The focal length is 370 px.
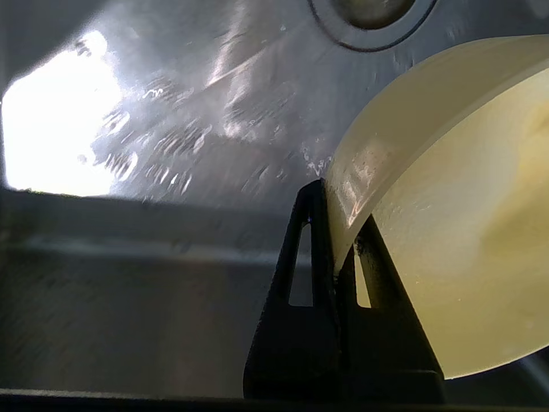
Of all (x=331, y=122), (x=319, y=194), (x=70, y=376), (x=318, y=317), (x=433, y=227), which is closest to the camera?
(x=318, y=317)

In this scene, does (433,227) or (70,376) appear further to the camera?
(70,376)

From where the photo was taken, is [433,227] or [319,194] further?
[433,227]

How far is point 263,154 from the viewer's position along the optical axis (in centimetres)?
30.5

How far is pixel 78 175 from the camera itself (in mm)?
262

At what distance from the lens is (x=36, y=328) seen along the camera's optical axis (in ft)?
0.789

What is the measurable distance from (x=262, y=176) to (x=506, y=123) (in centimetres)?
20.6

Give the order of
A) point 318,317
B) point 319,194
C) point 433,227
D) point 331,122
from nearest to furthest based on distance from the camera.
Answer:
1. point 318,317
2. point 319,194
3. point 433,227
4. point 331,122

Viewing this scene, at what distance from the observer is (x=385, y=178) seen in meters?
0.082

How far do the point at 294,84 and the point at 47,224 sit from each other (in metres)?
0.209

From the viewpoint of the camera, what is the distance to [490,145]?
5.54 inches

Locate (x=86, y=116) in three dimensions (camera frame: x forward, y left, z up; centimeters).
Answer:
(24.4, 12.1, 5.8)

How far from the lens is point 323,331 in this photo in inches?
3.02

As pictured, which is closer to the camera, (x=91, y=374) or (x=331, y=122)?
(x=91, y=374)

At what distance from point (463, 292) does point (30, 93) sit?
0.260 metres

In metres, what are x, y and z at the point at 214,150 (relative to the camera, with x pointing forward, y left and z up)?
(0.289, 0.045, 0.043)

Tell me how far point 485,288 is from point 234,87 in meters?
0.204

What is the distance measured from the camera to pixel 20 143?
0.239 meters

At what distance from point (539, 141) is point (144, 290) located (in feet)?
0.883

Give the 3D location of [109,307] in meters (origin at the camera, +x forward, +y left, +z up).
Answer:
(0.270, 0.118, -0.073)

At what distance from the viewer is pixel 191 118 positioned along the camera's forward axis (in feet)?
0.883

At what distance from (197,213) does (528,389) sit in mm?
337

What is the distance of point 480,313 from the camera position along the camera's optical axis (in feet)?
0.483
